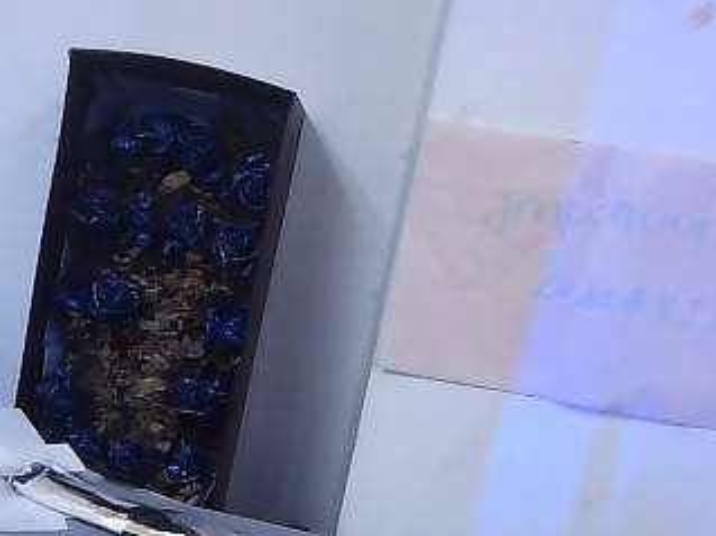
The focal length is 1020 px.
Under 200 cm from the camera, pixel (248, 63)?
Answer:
Yes
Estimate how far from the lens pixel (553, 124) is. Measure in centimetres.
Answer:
84.2
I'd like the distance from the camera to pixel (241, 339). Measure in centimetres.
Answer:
95.9
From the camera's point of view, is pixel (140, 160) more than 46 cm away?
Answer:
Yes
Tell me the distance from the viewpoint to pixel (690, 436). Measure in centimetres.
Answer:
89.0
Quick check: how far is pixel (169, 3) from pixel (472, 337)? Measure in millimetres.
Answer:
449
